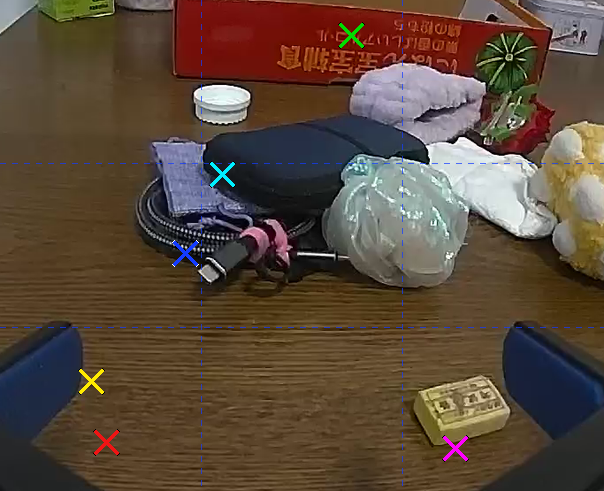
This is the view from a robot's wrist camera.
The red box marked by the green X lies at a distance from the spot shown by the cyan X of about 249 mm.
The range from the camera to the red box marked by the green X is 515 mm.
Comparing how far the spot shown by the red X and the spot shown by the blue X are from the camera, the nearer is the spot shown by the red X.
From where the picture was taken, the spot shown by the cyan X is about 321 mm away.
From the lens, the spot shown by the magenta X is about 235 mm away.
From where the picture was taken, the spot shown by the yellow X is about 245 mm away.
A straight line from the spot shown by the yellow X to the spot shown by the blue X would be 95 mm long.
